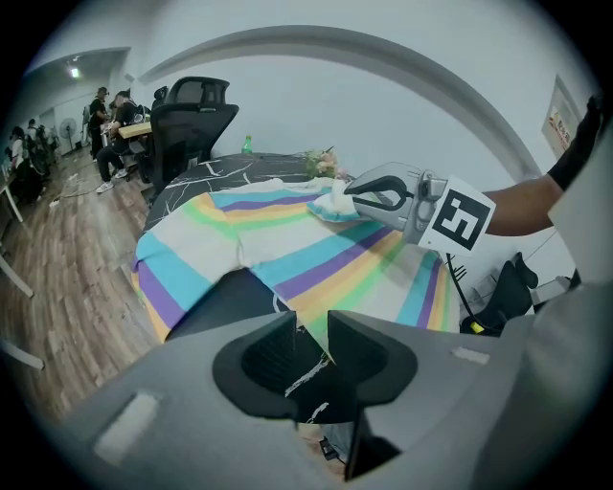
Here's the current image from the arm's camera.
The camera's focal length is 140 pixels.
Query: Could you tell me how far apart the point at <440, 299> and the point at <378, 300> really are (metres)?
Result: Around 0.191 m
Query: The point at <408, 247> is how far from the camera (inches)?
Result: Around 13.2 in
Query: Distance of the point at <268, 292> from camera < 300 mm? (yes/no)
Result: Yes
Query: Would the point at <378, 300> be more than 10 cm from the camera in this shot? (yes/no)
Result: Yes
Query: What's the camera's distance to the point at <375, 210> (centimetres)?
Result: Around 20.0 cm
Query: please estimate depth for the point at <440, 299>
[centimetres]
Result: Around 23.9 cm
